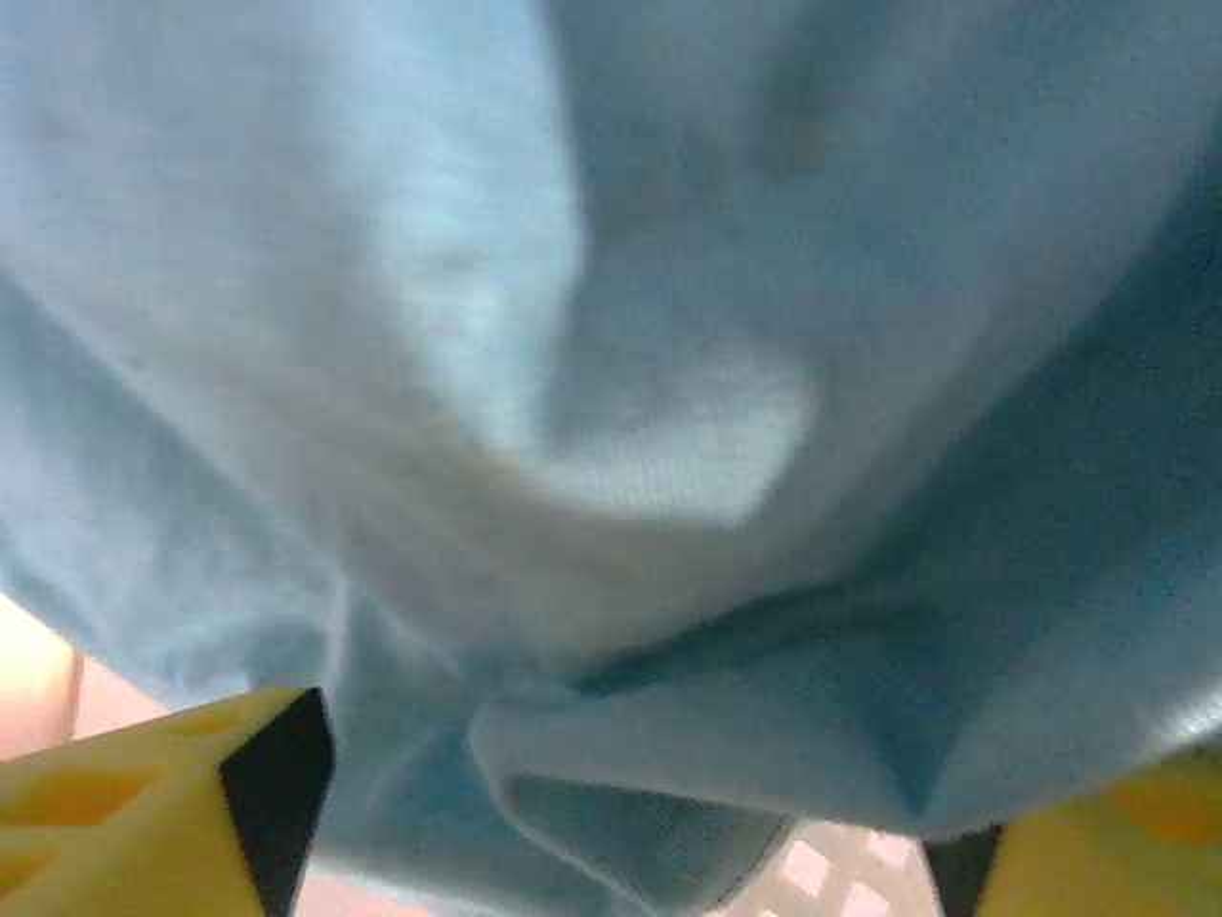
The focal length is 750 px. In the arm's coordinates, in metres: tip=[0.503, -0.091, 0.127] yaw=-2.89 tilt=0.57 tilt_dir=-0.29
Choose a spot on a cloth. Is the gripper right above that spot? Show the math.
Cloth: pixel (684, 402)
Where the gripper would land: (618, 726)
Error right in the image ~ 0.012 m
Error up in the image ~ 0.042 m
Image right, in the arm's axes = (cos(yaw), sin(yaw)) = (cos(-2.89), sin(-2.89)) = (-0.969, -0.249)
Image up, in the arm's axes = (-sin(yaw), cos(yaw)) = (0.249, -0.969)
Move = error right * image right + error up * image up = 0.012 * (-0.969, -0.249) + 0.042 * (0.249, -0.969) = (-0.001, -0.044) m
Goal = tip + move = (0.503, -0.091) + (-0.001, -0.044) = (0.502, -0.135) m
Length of the move = sqrt((-0.001)**2 + (-0.044)**2) = 0.044 m
Lined up (within 0.02 m)? 0.044 >= 0.02, so no
